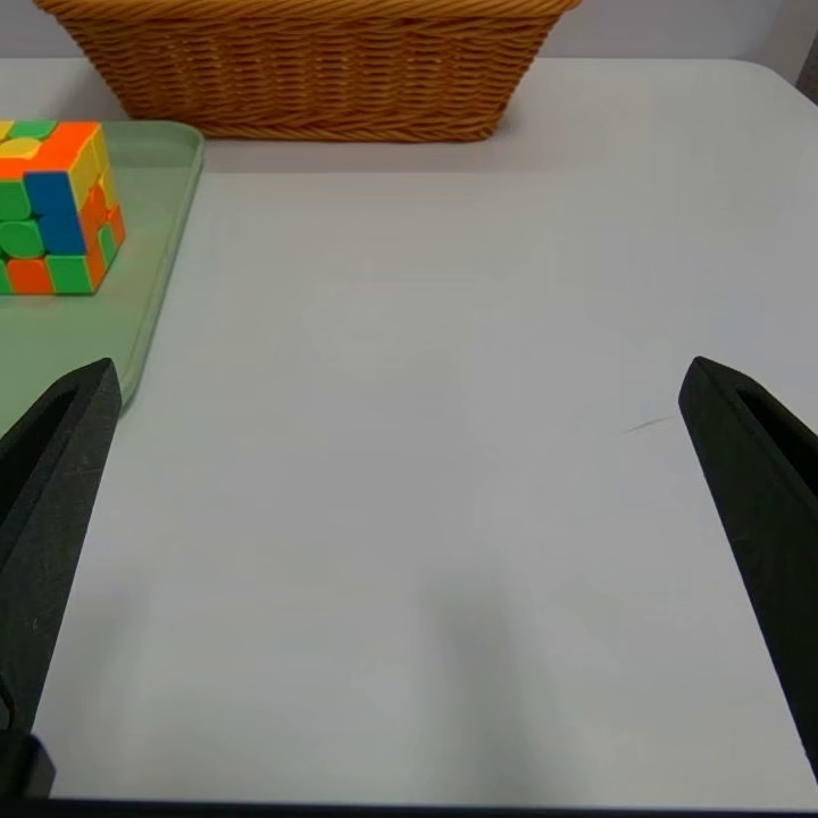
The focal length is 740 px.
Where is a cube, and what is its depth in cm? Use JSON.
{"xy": [23, 183], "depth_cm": 28.8}
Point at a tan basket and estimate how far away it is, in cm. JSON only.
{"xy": [260, 69], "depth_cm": 41.0}
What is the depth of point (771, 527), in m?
0.091
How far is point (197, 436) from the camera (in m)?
0.265
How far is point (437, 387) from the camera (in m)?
0.284
